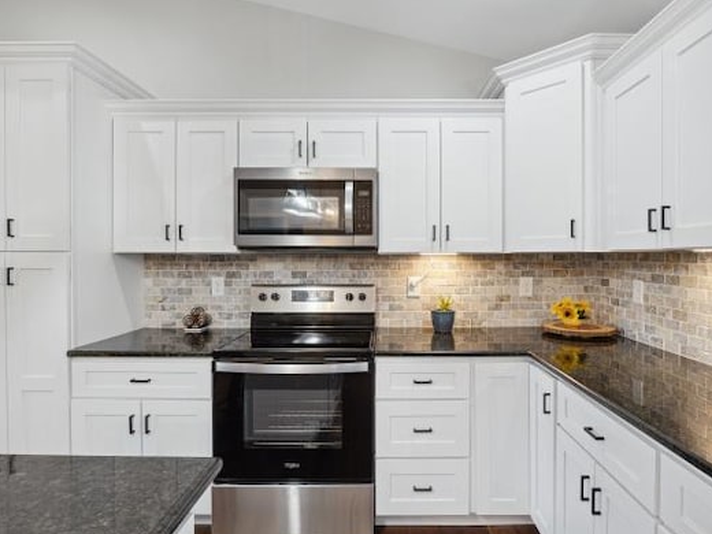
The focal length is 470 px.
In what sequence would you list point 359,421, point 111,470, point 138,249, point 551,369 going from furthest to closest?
point 138,249, point 359,421, point 551,369, point 111,470

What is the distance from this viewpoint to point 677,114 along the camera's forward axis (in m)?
1.49

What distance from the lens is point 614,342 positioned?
2320 millimetres

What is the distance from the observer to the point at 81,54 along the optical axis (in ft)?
7.78

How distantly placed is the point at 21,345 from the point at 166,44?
194cm

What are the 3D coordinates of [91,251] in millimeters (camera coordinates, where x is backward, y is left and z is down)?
(-2512, 1360, -82)

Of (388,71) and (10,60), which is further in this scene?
(388,71)

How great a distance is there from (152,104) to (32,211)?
827 mm

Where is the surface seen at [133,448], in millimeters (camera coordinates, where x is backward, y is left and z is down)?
(-2365, 1076, 882)

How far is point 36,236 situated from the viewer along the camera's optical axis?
7.70 feet

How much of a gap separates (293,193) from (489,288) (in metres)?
1.32

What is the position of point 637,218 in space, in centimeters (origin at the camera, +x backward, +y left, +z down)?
(-178, -112, -19)

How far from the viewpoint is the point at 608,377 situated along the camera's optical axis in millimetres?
1654

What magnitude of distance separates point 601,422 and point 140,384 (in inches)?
80.4

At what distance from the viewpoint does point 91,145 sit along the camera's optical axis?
252cm

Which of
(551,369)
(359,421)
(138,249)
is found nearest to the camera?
(551,369)

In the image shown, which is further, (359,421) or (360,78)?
(360,78)

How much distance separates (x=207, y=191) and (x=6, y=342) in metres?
1.19

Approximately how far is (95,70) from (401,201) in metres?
1.74

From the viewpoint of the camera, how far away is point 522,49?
2745 mm

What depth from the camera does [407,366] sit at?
7.47ft

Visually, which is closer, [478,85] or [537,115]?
[537,115]

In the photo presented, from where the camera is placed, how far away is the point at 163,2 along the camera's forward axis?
9.87 ft
